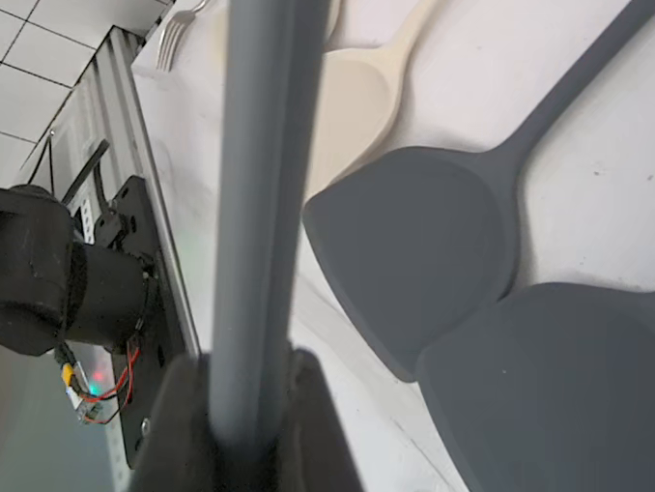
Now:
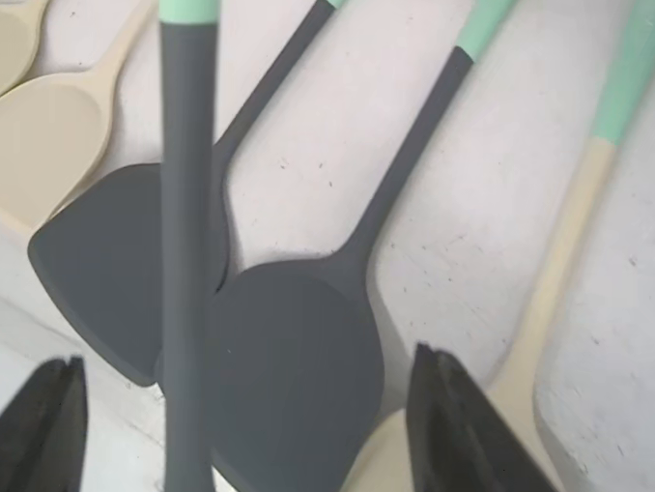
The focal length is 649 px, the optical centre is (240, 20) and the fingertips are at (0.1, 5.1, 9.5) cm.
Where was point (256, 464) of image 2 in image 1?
out of view
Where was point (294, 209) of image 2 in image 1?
[609, 226]
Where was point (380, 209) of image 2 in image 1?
out of view
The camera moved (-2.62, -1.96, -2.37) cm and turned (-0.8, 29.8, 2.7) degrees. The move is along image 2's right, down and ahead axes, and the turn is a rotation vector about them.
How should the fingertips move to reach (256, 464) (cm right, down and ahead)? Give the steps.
Match in image 1: out of view, so can't triangulate
Estimated depth: about 28.3 cm
Right of the camera: about 0.7 cm
Down from the camera: about 18.1 cm
From the fingertips = (right, down, depth) - fingertips = (0.7, 18.1, 28.3) - (0.1, 5.1, 9.5) = (0.6, 13.0, 18.8) cm
Would closing now pinch that exact spot? no
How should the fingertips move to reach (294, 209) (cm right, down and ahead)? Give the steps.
Match in image 1: (609, 226)
Lens distortion: small
Without the rotation = (609, 226) rotated by (0.8, -29.8, -2.7) degrees = (245, 181)
Parallax in x = 245 - 294 = -49 px
Pixels from centre = 245 - 240 = 5 px
Depth = (focal length * move right - pixels from centre * move ahead) / parallax = (649 * (-2.62) - 5 * (-2.37)) / (-49) = (-1700.38 - (-11.85)) / (-49) = -1688.53 / (-49) = 34.5 cm
Right of the camera: about 2.8 cm
Down from the camera: about 9.3 cm
From the fingertips = (right, down, depth) - fingertips = (2.8, 9.3, 34.5) - (0.1, 5.1, 9.5) = (2.7, 4.2, 25.0) cm
Would closing now pinch that exact spot? no
